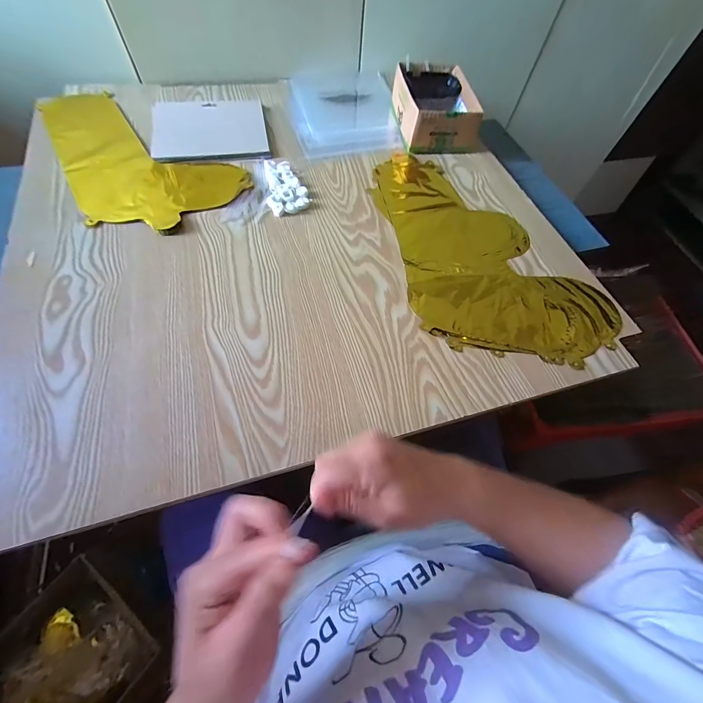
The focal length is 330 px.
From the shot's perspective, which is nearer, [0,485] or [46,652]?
[0,485]

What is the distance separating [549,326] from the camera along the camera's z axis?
438 millimetres

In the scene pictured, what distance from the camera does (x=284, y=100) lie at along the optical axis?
0.691 meters

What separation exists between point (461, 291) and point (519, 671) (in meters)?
0.382

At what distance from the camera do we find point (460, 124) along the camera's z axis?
595mm

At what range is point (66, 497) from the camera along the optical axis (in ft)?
1.008

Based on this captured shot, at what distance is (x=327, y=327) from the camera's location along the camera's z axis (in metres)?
0.421

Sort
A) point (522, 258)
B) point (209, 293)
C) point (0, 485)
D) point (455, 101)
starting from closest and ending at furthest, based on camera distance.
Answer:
1. point (0, 485)
2. point (209, 293)
3. point (522, 258)
4. point (455, 101)

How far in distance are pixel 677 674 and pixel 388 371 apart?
11.60 inches

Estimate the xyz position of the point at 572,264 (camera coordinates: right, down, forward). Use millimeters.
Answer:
(336, -132, 498)

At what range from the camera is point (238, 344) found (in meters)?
0.400

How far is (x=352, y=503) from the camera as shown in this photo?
23.6cm

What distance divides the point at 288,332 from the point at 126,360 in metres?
0.188

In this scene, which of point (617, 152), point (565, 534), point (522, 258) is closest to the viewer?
point (565, 534)

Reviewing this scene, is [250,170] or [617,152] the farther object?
[617,152]

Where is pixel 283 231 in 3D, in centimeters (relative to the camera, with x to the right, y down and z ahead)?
(-10.4, -18.3, 50.1)

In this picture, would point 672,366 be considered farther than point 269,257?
Yes

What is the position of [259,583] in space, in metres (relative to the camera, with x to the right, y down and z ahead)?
(-0.051, 0.127, 0.180)

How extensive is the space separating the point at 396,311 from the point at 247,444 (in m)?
0.246

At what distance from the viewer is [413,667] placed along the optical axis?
22.2 centimetres

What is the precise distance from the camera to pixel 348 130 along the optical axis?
0.685 m

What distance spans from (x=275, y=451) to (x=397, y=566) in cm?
17.5

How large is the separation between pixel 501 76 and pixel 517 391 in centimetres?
99.5
